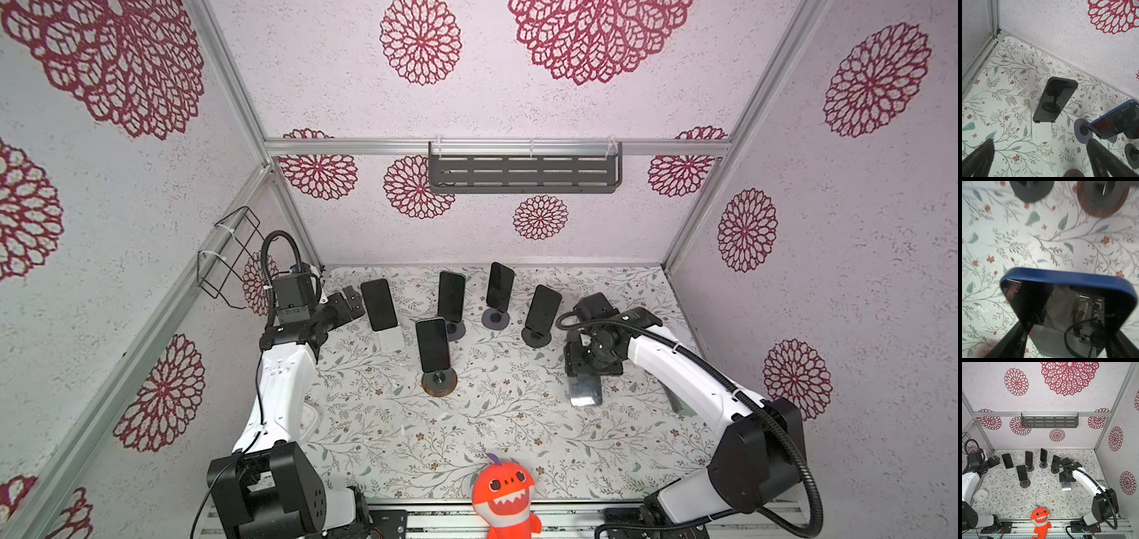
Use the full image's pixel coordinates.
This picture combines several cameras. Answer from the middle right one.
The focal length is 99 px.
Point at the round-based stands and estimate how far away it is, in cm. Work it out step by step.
Position in the image: (1031, 192)
Edge pixels: (1013, 192), (1050, 192)
Apparent size = 1050 − 1013 = 37 px
Physical size ≈ 6.9 cm
Distance from the camera = focal length × physical size / apparent size = 99 × 6.9 / 37 = 18.5 cm
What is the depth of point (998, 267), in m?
0.217
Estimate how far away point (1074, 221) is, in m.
0.195
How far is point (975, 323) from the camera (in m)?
0.245
